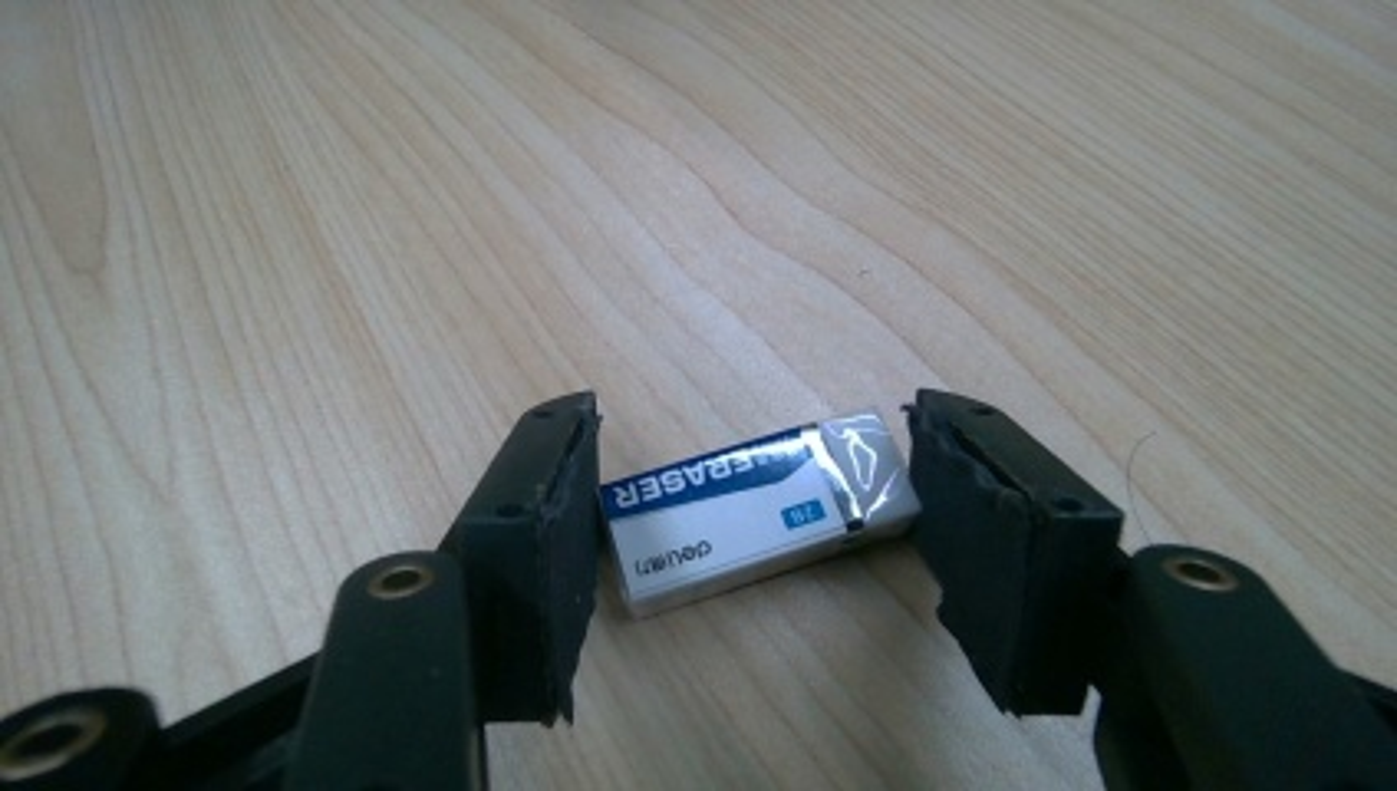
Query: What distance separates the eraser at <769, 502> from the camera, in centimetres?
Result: 8.5 centimetres
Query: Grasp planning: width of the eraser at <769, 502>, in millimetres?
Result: 16 millimetres
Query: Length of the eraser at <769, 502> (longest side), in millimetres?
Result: 37 millimetres
